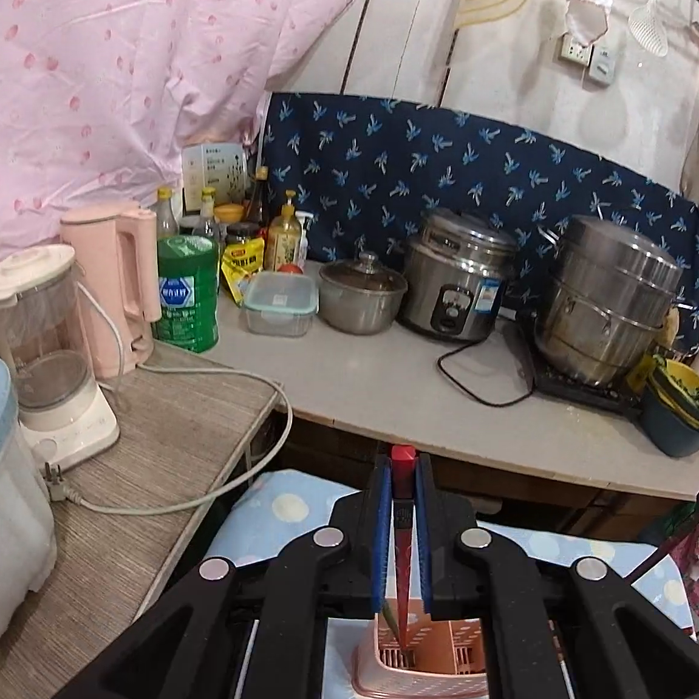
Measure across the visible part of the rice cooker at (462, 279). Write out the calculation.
Physical size: about 22.1 cm
Edges: (404, 264), (504, 291)
Size in pixels = sqrt((504 - 404)^2 + (291 - 264)^2) = 104 px
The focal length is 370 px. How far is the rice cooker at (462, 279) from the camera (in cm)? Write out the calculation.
Distance = focal length * physical size / size in pixels = 370 * 22.1 / 104 = 78.6 cm
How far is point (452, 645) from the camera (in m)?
0.232
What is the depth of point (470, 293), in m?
0.747
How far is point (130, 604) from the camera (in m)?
0.216
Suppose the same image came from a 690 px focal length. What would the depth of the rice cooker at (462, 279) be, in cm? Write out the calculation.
Distance = focal length * physical size / size in pixels = 690 * 22.1 / 104 = 146.6 cm
